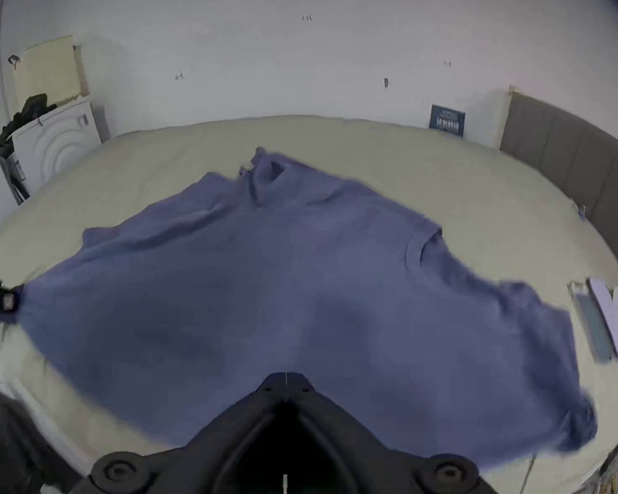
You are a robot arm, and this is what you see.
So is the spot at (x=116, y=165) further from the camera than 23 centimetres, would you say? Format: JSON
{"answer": true}
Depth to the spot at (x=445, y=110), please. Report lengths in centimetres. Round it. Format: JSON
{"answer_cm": 87}
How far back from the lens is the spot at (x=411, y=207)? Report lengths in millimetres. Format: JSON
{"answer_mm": 336}
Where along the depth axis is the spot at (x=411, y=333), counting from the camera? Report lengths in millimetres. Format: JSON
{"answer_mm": 186}
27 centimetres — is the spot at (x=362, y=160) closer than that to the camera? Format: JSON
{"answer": false}
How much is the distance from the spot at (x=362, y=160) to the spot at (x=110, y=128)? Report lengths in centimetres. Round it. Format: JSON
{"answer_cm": 156}
